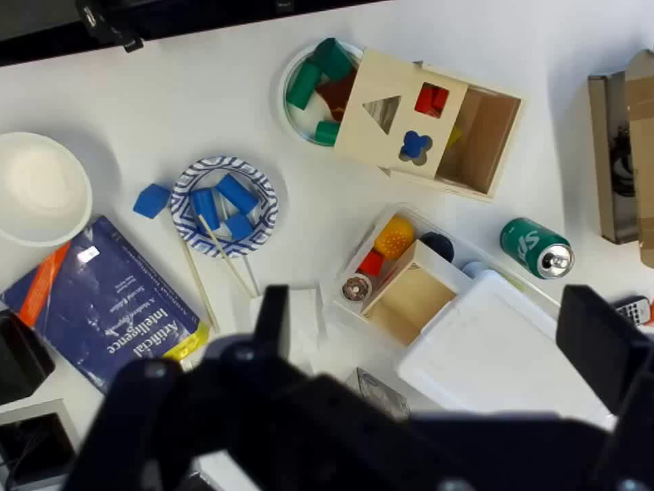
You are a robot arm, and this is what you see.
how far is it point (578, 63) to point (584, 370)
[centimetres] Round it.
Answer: 72 cm
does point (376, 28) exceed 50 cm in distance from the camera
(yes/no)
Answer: yes
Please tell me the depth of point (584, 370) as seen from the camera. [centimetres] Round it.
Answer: 14 cm
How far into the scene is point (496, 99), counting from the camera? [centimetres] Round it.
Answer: 67 cm
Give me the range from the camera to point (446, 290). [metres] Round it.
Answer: 0.79 m
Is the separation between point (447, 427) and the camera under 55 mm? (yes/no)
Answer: no
